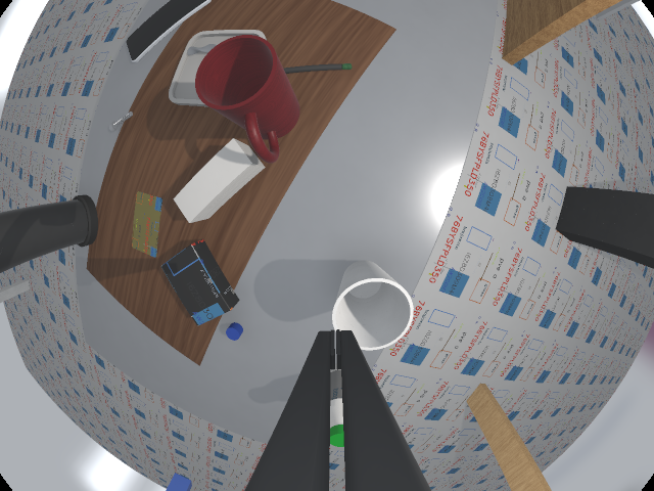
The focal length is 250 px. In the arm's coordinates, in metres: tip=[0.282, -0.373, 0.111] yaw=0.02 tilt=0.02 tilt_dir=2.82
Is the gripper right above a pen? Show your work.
Pen: pixel (318, 68)
Spot straight below the gripper: (336, 248)
Offset right in the picture ~ -0.015 m
Offset up in the picture ~ 0.212 m
Picture right, in the arm's axes = (cos(yaw), sin(yaw)) = (cos(0.02), sin(0.02)) = (1.000, 0.020)
Picture up, in the arm's axes = (-sin(yaw), cos(yaw)) = (-0.020, 1.000)
Move = offset right * picture right + offset up * picture up = -0.015 * (1.000, 0.020) + 0.212 * (-0.020, 1.000) = (-0.019, 0.212) m
New position = tip + move = (0.282, -0.373) + (-0.019, 0.212) = (0.263, -0.161) m
Length of the move = sqrt((-0.019)**2 + 0.212**2) = 0.213 m
Lined up (within 0.02 m)? 0.213 >= 0.02, so no
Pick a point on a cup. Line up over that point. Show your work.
Cup: pixel (372, 306)
Spot straight below the gripper: (336, 248)
Offset right in the picture ~ 0.039 m
Offset up in the picture ~ -0.062 m
Picture right, in the arm's axes = (cos(yaw), sin(yaw)) = (cos(0.02), sin(0.02)) = (1.000, 0.020)
Picture up, in the arm's axes = (-sin(yaw), cos(yaw)) = (-0.020, 1.000)
Move = offset right * picture right + offset up * picture up = 0.039 * (1.000, 0.020) + (-0.062) * (-0.020, 1.000) = (0.040, -0.061) m
New position = tip + move = (0.282, -0.373) + (0.040, -0.061) = (0.322, -0.434) m
Length of the move = sqrt(0.040**2 + (-0.061)**2) = 0.073 m
Lined up before moving (within 0.02 m)? 0.073 >= 0.02, so no
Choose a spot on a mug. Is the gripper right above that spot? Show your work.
Mug: pixel (240, 81)
Spot straight below the gripper: (336, 248)
Offset right in the picture ~ -0.090 m
Offset up in the picture ~ 0.184 m
Picture right, in the arm's axes = (cos(yaw), sin(yaw)) = (cos(0.02), sin(0.02)) = (1.000, 0.020)
Picture up, in the arm's axes = (-sin(yaw), cos(yaw)) = (-0.020, 1.000)
Move = offset right * picture right + offset up * picture up = -0.090 * (1.000, 0.020) + 0.184 * (-0.020, 1.000) = (-0.094, 0.182) m
New position = tip + move = (0.282, -0.373) + (-0.094, 0.182) = (0.188, -0.191) m
Length of the move = sqrt((-0.094)**2 + 0.182**2) = 0.205 m
Lined up (within 0.02 m)? 0.205 >= 0.02, so no
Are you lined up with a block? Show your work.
Block: pixel (218, 181)
Spot straight below the gripper: (336, 248)
Offset right in the picture ~ -0.116 m
Offset up in the picture ~ 0.081 m
Picture right, in the arm's axes = (cos(yaw), sin(yaw)) = (cos(0.02), sin(0.02)) = (1.000, 0.020)
Picture up, in the arm's axes = (-sin(yaw), cos(yaw)) = (-0.020, 1.000)
Move = offset right * picture right + offset up * picture up = -0.116 * (1.000, 0.020) + 0.081 * (-0.020, 1.000) = (-0.118, 0.079) m
New position = tip + move = (0.282, -0.373) + (-0.118, 0.079) = (0.164, -0.294) m
Length of the move = sqrt((-0.118)**2 + 0.079**2) = 0.142 m
Lined up (within 0.02 m)? 0.142 >= 0.02, so no
